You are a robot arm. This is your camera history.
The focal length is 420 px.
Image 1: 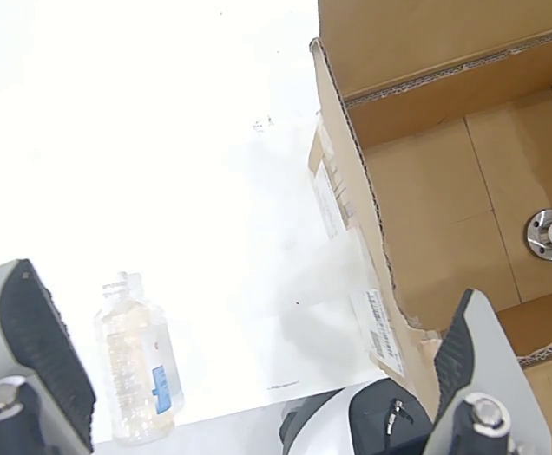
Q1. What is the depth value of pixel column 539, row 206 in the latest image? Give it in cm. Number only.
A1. 47.8

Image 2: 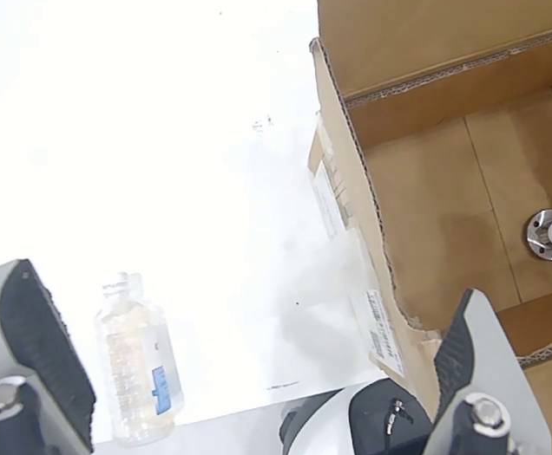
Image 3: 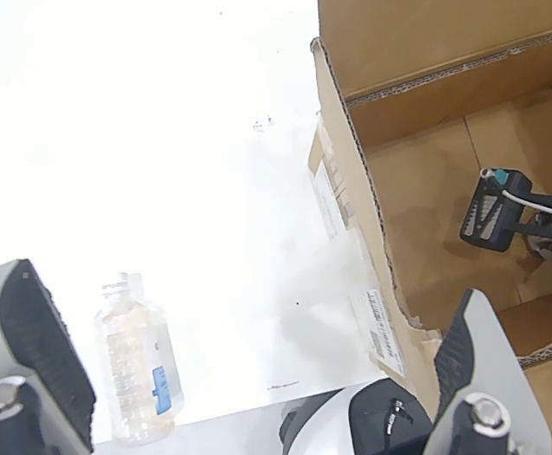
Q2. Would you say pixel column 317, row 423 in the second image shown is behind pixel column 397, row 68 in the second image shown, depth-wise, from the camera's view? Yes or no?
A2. Yes.

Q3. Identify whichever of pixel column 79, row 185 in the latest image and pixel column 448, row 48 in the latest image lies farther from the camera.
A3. pixel column 79, row 185 in the latest image

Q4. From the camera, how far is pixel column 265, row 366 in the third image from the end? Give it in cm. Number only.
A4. 46.2

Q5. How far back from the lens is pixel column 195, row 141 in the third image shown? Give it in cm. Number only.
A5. 48.9

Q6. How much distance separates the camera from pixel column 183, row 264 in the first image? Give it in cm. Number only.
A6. 47.3

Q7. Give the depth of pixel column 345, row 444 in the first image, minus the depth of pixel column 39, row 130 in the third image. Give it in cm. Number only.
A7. 23.3

